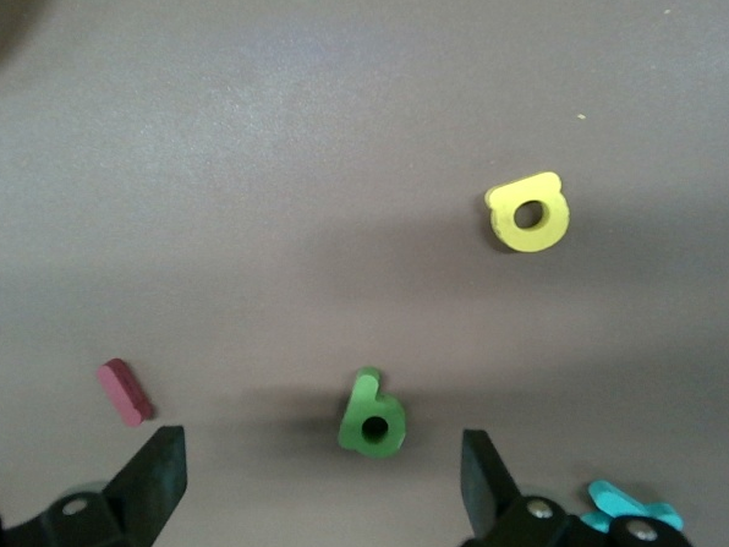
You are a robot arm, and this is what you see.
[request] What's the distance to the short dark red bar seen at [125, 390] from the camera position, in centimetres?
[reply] Somewhere near 19.0 cm.
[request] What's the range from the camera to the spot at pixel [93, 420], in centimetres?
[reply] 20.1 cm.
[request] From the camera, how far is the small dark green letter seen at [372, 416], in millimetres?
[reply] The depth is 188 mm.
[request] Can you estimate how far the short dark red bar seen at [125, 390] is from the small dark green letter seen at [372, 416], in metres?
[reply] Approximately 0.100 m.
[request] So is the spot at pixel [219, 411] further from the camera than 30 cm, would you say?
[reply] No.
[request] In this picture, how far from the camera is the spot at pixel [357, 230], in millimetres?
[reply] Around 175 mm.
